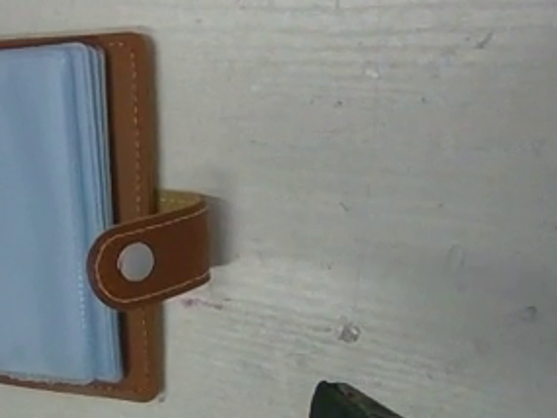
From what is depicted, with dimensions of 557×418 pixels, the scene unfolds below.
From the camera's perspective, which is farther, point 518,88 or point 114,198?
point 114,198

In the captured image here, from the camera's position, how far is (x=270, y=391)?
0.774 feet

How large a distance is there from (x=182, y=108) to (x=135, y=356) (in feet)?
0.233

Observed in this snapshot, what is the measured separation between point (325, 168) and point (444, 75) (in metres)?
0.035

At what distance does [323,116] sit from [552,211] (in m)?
0.058

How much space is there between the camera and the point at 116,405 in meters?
0.249

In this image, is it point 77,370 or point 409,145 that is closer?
point 409,145

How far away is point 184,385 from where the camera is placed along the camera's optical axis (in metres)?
0.243

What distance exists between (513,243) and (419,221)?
2.2 cm

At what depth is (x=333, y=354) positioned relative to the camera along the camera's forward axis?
0.230m

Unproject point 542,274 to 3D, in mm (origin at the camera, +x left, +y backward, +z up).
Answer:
(-61, -214, -16)

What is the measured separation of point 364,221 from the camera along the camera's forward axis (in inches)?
8.75

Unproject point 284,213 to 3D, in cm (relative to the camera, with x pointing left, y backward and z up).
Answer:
(-0.1, -22.7, -0.2)

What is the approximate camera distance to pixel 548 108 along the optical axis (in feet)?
0.683

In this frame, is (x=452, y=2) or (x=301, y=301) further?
(x=301, y=301)

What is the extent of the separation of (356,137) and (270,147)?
0.072ft

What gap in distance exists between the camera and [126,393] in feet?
0.794

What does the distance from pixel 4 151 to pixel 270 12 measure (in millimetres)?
81

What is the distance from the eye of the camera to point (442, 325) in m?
0.222

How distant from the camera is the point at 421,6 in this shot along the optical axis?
21.2 cm

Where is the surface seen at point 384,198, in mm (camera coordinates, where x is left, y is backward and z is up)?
(-25, -220, 2)
